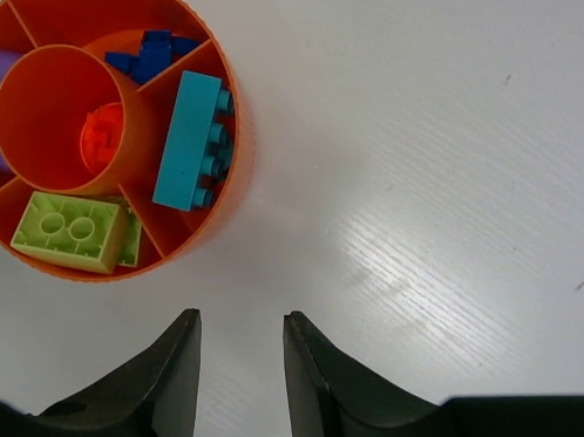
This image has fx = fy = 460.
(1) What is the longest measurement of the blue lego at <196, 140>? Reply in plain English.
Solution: I'd say 63 millimetres.
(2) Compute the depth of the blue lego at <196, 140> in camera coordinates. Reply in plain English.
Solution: 217 millimetres.
